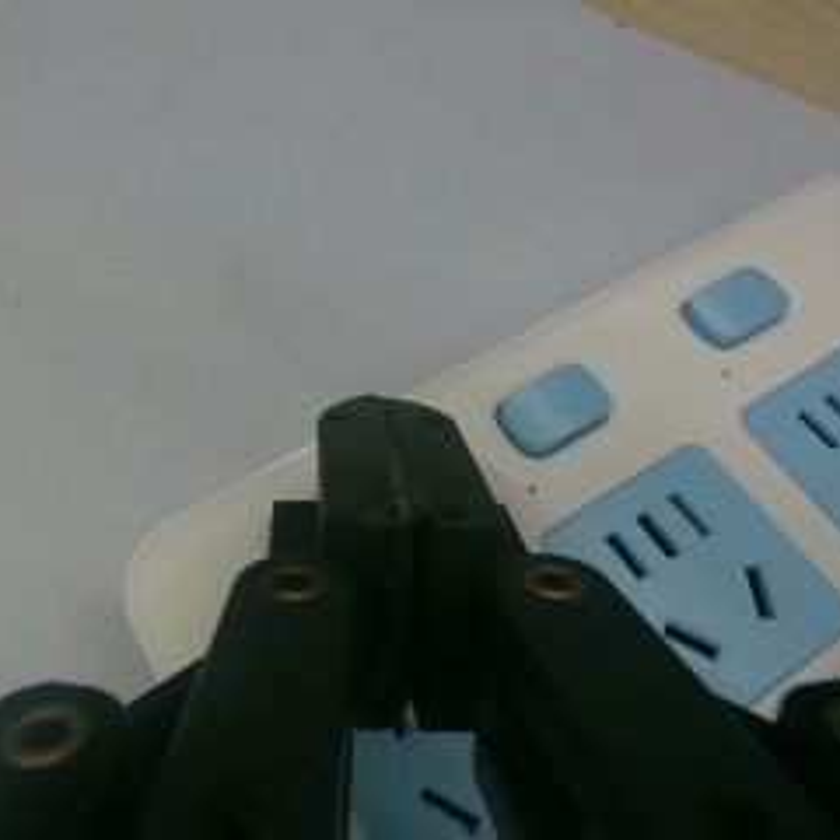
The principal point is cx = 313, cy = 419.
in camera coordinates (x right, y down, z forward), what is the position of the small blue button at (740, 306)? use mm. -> (74, -20, 132)
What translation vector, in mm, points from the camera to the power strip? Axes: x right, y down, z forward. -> (71, 2, 121)
